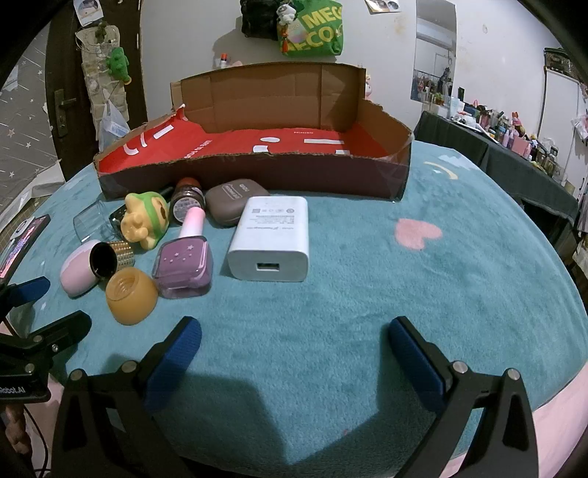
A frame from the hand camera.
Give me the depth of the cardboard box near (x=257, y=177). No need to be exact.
Maybe 0.20m.
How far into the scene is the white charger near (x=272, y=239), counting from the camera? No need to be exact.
It's roughly 0.12m from the lens.
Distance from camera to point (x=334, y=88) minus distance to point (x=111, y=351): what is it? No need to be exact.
About 0.24m.
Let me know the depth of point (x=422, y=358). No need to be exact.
It's roughly 0.07m from the lens.
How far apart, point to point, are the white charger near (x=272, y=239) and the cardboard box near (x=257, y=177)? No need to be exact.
Roughly 0.10m in a straight line.
